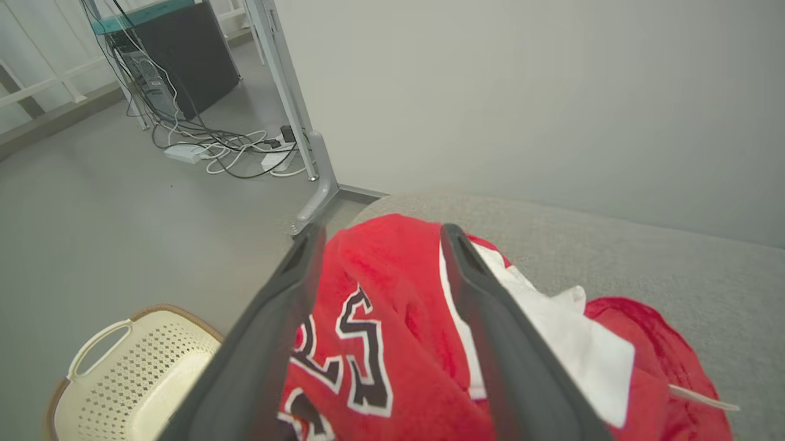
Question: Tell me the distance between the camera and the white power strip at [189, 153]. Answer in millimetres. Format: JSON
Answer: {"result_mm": 1267}

